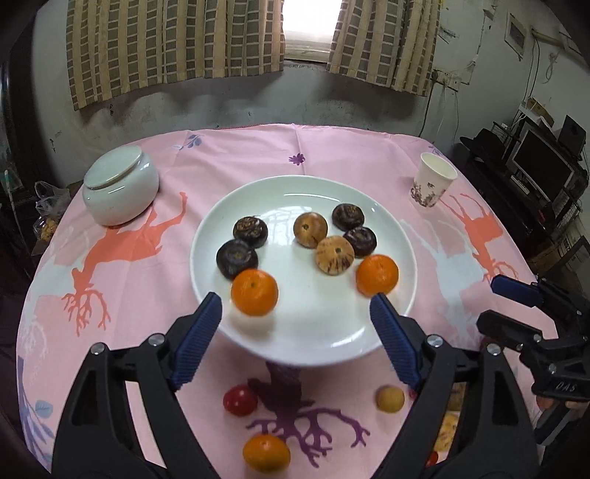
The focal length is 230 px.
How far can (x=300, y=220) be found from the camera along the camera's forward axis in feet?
0.880

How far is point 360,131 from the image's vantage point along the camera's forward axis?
20.06 inches

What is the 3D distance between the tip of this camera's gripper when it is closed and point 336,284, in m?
0.127

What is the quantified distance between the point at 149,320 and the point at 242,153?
324mm

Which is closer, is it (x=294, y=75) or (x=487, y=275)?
(x=487, y=275)

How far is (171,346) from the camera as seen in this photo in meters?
0.069

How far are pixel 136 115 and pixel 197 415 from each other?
105.7 cm

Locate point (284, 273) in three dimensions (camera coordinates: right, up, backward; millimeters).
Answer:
(-12, -45, -249)

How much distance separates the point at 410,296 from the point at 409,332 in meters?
0.154

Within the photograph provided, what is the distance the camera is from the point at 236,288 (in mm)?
197

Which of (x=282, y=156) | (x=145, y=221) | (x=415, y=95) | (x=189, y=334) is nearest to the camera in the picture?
(x=189, y=334)

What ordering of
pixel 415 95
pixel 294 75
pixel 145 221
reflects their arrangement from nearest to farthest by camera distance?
pixel 145 221 < pixel 294 75 < pixel 415 95

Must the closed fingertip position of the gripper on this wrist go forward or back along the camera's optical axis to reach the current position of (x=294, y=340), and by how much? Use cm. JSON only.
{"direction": "forward", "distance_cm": 6.8}

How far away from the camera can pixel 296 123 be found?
91.4 centimetres

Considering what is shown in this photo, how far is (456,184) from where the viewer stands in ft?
1.350

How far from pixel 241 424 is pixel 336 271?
7.23 inches

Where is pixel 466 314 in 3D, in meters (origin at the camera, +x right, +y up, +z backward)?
(0.229, -0.108, -0.225)

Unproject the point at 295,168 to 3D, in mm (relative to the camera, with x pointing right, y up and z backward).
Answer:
(2, 110, -375)

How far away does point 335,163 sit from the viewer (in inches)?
15.76

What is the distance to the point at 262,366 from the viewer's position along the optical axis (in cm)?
18.4

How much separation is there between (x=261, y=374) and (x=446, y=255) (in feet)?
0.977

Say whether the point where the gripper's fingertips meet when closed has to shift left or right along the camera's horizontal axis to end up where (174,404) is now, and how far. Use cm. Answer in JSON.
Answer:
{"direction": "left", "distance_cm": 3.3}

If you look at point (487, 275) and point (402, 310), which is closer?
point (402, 310)

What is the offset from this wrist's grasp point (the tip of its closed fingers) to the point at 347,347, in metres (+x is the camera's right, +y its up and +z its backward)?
(0.049, -0.071, -0.056)

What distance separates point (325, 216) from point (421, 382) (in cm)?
26.5

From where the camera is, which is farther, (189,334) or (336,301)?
(336,301)

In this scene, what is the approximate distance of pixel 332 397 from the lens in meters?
0.167
